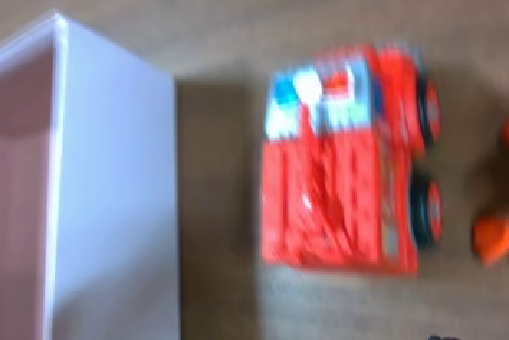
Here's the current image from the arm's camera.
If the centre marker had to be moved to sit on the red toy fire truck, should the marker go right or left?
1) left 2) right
2

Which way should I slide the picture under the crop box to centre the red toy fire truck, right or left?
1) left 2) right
1

